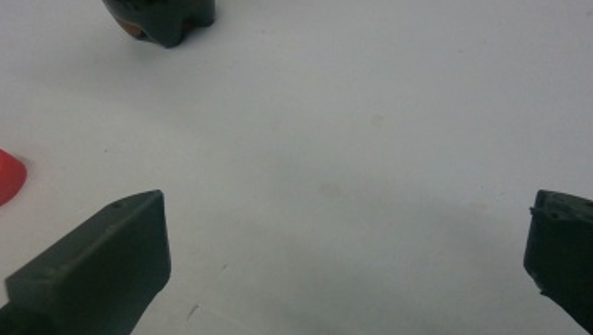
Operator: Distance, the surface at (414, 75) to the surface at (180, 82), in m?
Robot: About 0.126 metres.
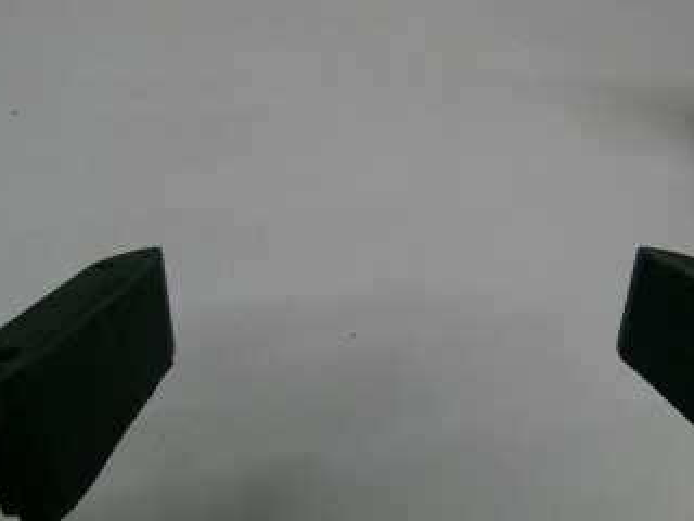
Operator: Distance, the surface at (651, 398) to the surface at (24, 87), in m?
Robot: About 0.259 metres.
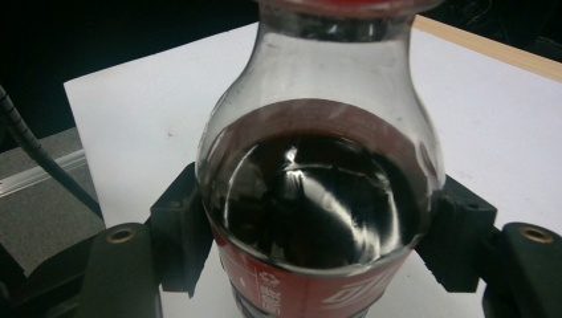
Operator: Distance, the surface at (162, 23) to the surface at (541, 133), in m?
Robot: About 0.783 metres.
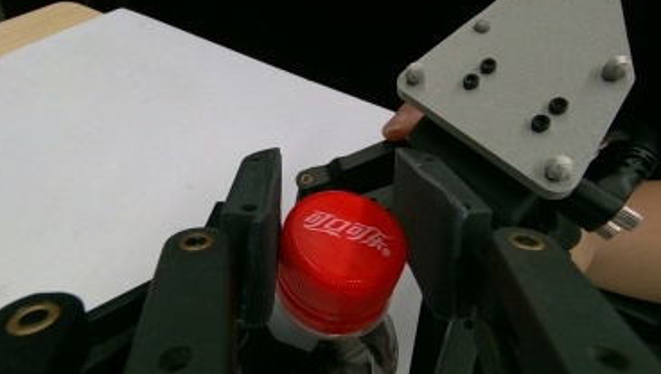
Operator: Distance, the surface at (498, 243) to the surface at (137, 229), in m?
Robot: About 0.300 metres.
